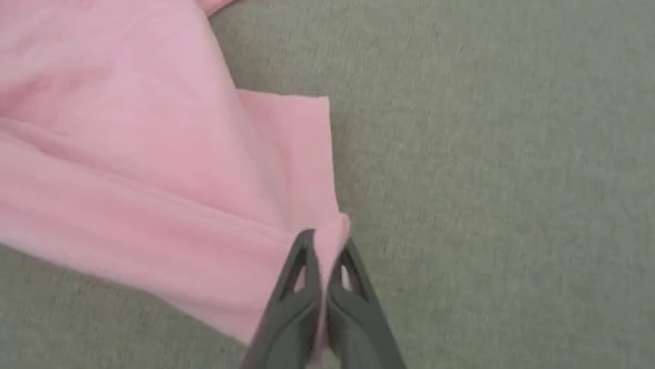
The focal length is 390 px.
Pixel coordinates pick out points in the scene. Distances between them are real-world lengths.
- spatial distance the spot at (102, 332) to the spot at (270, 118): 12 cm.
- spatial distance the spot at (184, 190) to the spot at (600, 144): 21 cm.
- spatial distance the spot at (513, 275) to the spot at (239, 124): 14 cm.
